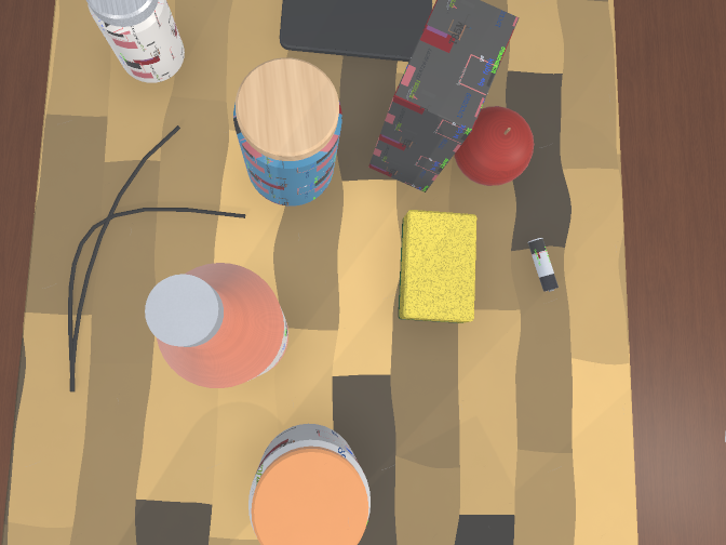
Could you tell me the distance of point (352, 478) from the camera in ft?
1.334

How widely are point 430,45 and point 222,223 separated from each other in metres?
0.249

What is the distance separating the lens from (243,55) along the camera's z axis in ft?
1.894

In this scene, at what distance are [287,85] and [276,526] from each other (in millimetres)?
309

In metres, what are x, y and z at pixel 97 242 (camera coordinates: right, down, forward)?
(-0.242, -0.027, 0.534)

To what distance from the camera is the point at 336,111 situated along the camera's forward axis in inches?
17.07

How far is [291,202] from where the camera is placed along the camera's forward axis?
1.783 ft

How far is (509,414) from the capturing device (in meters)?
0.555

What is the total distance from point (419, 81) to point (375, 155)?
0.405ft

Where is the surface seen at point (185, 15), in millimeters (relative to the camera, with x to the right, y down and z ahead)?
(-174, -252, 577)

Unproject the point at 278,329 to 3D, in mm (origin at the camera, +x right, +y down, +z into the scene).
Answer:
(-51, 34, 355)

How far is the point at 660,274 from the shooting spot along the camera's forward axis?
1246mm

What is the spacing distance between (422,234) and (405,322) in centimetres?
8.5

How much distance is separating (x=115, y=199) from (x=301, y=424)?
0.884 feet

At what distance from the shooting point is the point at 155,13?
0.476 meters

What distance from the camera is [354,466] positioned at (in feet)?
1.393

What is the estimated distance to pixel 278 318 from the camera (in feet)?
1.168

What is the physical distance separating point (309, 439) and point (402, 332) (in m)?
0.162
